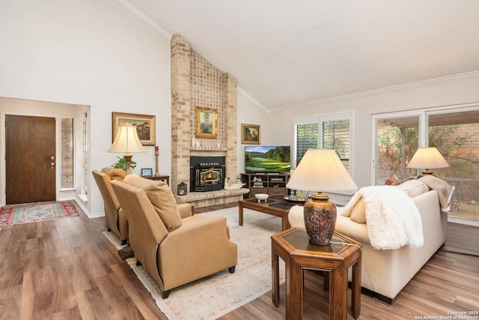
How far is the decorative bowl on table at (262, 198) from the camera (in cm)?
402.7
